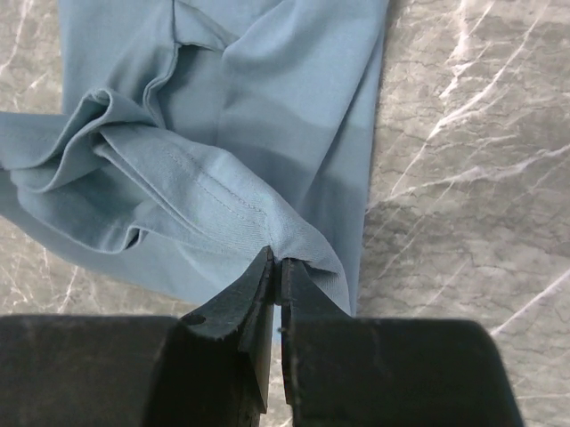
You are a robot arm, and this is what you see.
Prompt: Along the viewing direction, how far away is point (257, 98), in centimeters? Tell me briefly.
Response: From the viewpoint of this photo, point (257, 98) is 22.0 cm away.

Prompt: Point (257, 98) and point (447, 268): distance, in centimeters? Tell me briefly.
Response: Measured in 3D, the distance from point (257, 98) to point (447, 268) is 15.9 cm.

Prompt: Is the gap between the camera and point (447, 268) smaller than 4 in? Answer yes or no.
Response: No.

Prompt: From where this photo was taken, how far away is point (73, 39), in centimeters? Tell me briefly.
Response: The estimated depth of point (73, 39) from the camera is 25.2 cm.

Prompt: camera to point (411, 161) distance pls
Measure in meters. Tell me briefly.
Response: The distance between the lens and point (411, 161) is 0.207 m.

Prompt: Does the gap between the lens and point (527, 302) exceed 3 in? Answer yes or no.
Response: Yes.

